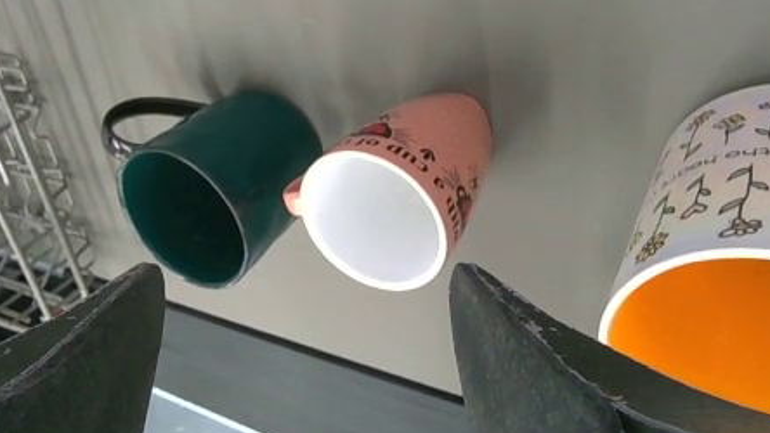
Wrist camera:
Q1. If the green mug at column 208, row 208 were mistakenly moved to exactly where the pink mug at column 385, row 200 is, would it shift to the left or right?
A1. right

Q2. Which side should I shove the green mug at column 208, row 208 from, left or right, so it slides out of the frame across the closer side edge?
A2. right

Q3. Is `depth(the green mug at column 208, row 208) - depth(the pink mug at column 385, row 200)` positive or negative?
A3. positive

